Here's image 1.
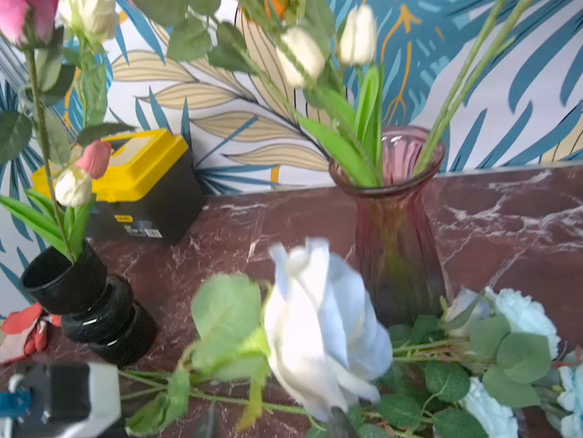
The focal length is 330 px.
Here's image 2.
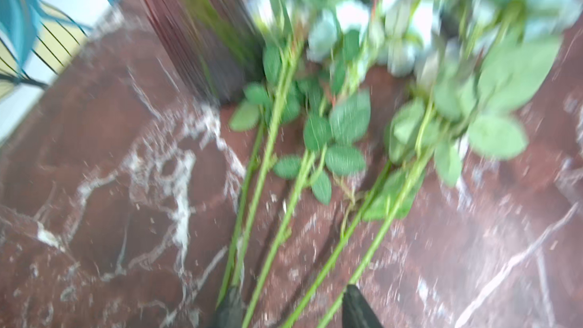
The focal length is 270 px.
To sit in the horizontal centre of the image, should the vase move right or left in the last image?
right
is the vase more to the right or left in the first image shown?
right
